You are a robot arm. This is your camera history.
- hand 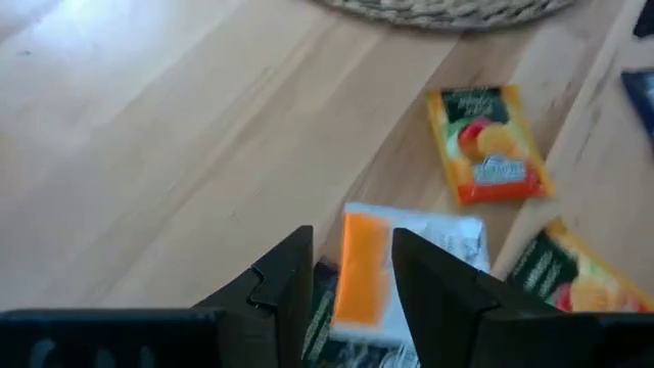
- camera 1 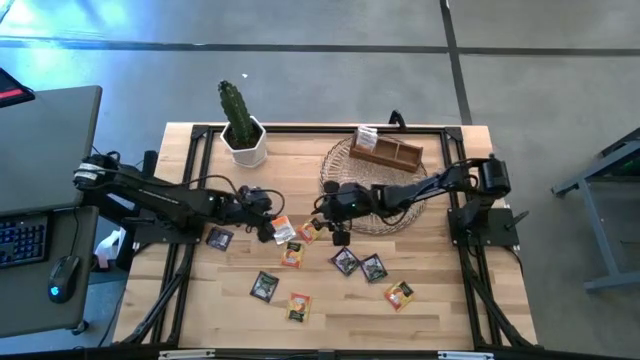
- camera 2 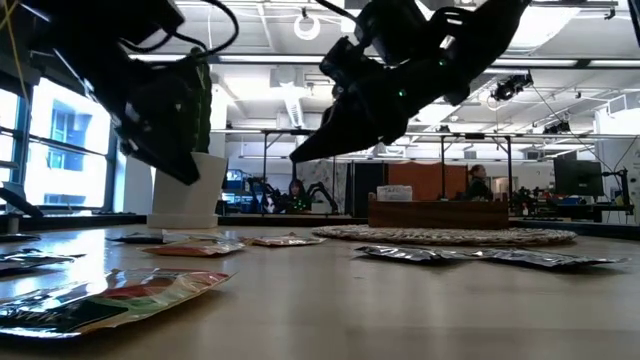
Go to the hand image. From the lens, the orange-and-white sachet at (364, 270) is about 16.7 cm away.
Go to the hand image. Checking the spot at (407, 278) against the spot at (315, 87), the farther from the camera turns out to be the spot at (315, 87).
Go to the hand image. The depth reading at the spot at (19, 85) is 18.8 cm.
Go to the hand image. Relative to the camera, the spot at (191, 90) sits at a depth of 19.8 cm.
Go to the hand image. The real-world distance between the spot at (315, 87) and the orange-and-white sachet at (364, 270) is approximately 11.5 cm.
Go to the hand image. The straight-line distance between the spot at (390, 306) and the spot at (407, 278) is 7.9 cm.
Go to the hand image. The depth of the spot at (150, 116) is 19.0 cm.
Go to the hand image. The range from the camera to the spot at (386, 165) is 19.5 cm.
